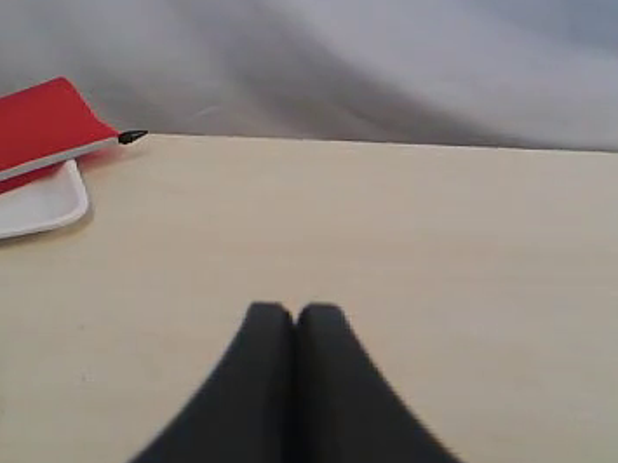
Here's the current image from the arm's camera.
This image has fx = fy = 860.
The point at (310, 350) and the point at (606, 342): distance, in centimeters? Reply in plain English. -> Around 41.7 cm.
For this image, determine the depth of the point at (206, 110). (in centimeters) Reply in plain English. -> Estimated at 116.5 cm.
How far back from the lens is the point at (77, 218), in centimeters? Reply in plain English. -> Maybe 57.0 cm.
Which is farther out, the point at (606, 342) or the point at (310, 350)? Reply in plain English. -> That would be the point at (606, 342).
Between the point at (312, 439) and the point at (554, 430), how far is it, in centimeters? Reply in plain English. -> I get 35.7 cm.
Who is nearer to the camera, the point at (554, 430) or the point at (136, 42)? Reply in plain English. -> I'd say the point at (554, 430).
